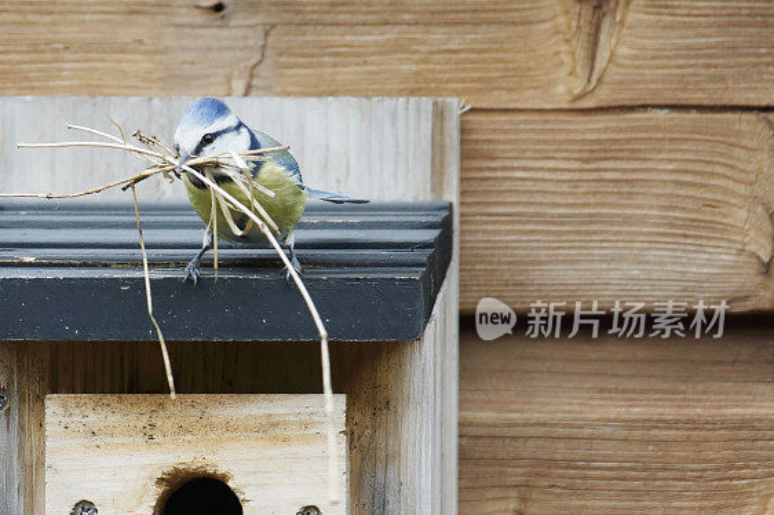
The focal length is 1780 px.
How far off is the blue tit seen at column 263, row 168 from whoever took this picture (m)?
0.603 m.
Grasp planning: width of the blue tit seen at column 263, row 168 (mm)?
54 mm.
